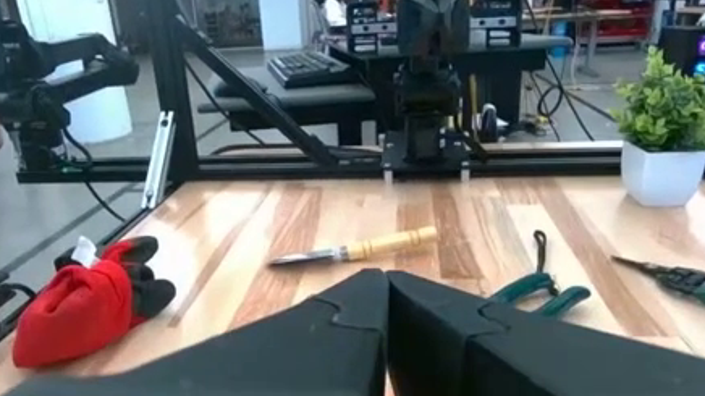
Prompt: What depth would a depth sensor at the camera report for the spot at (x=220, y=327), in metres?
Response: 0.43 metres

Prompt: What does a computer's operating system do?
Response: It manages the computer's hardware and lets other programs run on it.

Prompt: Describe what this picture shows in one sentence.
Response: A robot's wrist camera looks over a wooden tabletop with a wooden-handled tool, a green-handled hand tool, a red and black cloth item and a potted plant, with a workshop-like room behind.

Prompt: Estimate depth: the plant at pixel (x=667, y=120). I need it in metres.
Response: 0.58 metres

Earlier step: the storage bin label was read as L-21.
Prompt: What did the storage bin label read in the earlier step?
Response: The storage bin label read L-21.

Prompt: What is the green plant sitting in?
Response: The green plant is in a white pot.

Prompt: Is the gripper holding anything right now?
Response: No, the gripper does not appear to be holding anything.

